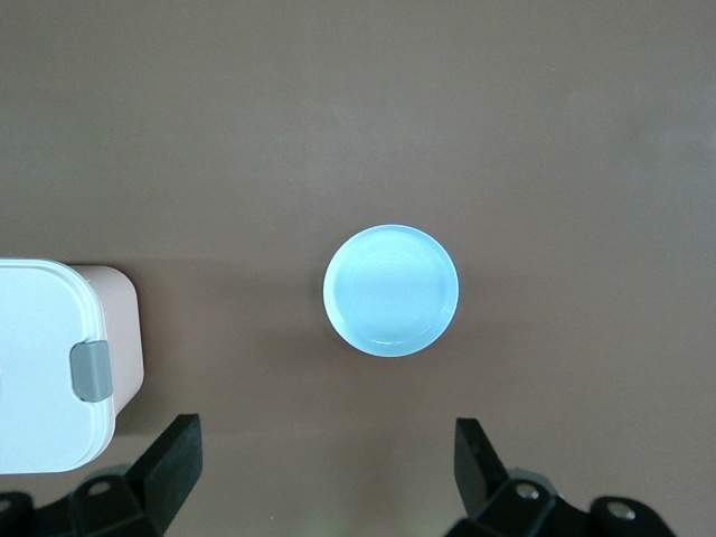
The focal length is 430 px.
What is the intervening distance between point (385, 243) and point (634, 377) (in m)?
0.424

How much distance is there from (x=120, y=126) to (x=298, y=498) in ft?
1.938

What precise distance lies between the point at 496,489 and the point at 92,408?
49.2cm

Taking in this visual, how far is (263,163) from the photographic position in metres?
0.585

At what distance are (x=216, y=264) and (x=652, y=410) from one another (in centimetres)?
67.8

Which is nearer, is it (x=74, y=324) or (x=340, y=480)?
(x=74, y=324)

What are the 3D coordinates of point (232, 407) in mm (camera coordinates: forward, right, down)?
(634, -189, 202)

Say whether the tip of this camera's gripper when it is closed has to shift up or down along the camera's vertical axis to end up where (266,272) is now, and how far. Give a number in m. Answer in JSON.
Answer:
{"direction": "up", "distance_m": 0.057}

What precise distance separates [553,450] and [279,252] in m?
0.505

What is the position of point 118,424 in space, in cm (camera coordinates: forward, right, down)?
(63.4, -35.8, 22.8)

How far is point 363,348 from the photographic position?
23.63 inches

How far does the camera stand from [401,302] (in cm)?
60.7

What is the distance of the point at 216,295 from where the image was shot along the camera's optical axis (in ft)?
1.999

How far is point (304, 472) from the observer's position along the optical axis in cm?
64.9

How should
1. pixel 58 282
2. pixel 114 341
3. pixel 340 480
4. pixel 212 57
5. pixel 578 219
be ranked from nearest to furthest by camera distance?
pixel 58 282, pixel 114 341, pixel 212 57, pixel 578 219, pixel 340 480

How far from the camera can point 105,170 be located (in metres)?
0.583

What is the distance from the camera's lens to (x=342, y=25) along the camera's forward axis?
0.562 metres

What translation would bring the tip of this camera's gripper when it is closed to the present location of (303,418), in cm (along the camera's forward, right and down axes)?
(47.4, -7.3, 16.0)

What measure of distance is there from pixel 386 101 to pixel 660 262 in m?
0.450

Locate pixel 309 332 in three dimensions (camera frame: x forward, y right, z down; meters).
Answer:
(0.620, -0.073, 0.089)

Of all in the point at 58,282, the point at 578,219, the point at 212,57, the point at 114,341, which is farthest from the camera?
the point at 578,219

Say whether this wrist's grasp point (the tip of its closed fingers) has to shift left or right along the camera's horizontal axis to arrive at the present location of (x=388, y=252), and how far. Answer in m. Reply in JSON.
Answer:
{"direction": "right", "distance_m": 0.049}

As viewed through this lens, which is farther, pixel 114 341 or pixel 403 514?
pixel 403 514

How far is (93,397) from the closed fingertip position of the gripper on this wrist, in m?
0.414

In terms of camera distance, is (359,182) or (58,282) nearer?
(58,282)

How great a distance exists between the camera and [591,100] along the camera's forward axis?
57.9cm

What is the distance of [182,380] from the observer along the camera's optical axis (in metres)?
0.627
